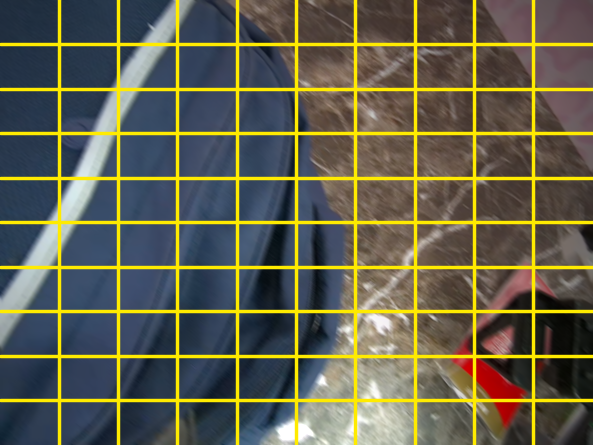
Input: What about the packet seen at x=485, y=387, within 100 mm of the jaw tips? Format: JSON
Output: {"value": false}
